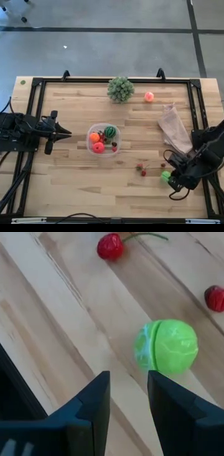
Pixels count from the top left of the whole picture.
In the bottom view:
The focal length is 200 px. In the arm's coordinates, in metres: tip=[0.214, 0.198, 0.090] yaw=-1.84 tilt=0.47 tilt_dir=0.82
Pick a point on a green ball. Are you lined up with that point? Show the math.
Green ball: pixel (167, 345)
Where the gripper would land: (153, 359)
Offset right in the picture ≈ 0.009 m
Offset up in the picture ≈ 0.011 m
Picture right, in the arm's axes = (cos(yaw), sin(yaw)) = (cos(-1.84), sin(-1.84)) = (-0.266, -0.964)
Picture up, in the arm's axes = (-sin(yaw), cos(yaw)) = (0.964, -0.266)
Move = offset right * picture right + offset up * picture up = 0.009 * (-0.266, -0.964) + 0.011 * (0.964, -0.266) = (0.008, -0.012) m
Goal = tip + move = (0.214, 0.198) + (0.008, -0.012) = (0.222, 0.186) m
Length of the move = sqrt(0.008^2 + (-0.012)^2) = 0.014 m
Lined up (within 0.02 m)? 0.014 < 0.02, so yes
